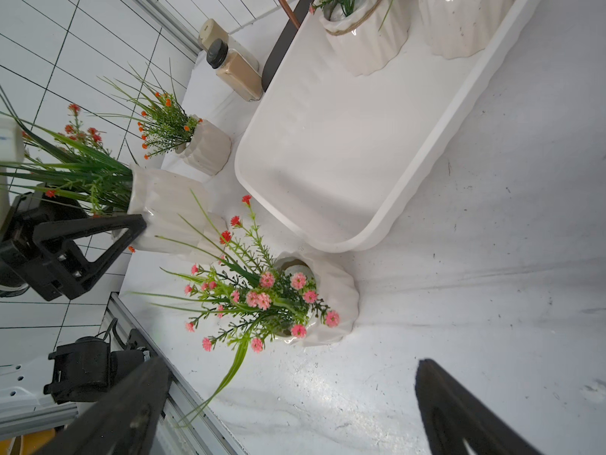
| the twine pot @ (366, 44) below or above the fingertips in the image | above |
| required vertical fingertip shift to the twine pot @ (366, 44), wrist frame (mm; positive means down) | -135 |
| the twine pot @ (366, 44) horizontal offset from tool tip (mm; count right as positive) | +90 |
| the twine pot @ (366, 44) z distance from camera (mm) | 310 |
